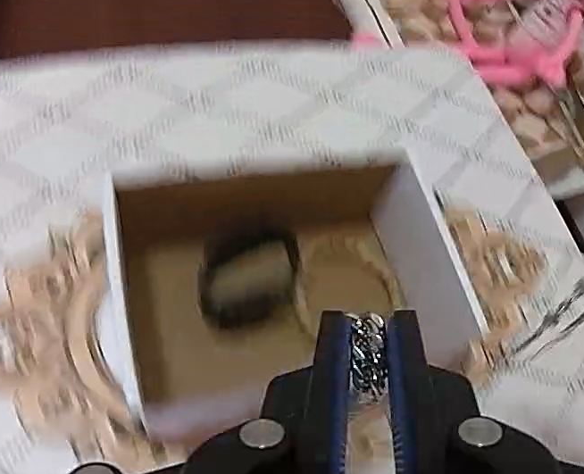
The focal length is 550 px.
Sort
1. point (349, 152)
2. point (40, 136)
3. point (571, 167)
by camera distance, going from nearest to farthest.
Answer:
point (40, 136) < point (349, 152) < point (571, 167)

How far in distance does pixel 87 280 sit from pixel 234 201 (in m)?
0.103

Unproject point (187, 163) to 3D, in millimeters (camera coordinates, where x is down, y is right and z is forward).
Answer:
(-49, -72, 371)

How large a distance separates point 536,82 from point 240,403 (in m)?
0.840

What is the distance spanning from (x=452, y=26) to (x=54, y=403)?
2.793 ft

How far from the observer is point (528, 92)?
2.766 ft

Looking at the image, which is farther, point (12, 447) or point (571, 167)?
point (571, 167)

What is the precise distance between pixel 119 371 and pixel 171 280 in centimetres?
6.4

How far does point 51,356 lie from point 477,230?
0.306m

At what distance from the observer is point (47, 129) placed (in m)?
0.360

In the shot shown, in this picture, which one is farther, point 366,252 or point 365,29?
point 365,29

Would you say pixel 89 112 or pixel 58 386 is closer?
pixel 58 386

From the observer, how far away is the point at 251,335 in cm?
32.0

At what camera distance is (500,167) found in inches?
16.98

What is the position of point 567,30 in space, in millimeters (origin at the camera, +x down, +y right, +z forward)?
(-317, 423, 728)

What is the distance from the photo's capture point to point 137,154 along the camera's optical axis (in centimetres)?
36.5

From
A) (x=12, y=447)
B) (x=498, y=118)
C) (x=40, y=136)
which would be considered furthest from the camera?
(x=498, y=118)

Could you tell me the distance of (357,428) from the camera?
0.308m

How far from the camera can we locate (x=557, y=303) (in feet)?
1.237

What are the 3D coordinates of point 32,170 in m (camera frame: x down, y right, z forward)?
(-0.041, -0.178, 0.342)

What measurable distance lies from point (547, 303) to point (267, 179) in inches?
9.04

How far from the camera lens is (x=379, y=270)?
35.3 cm

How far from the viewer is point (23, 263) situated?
311 millimetres
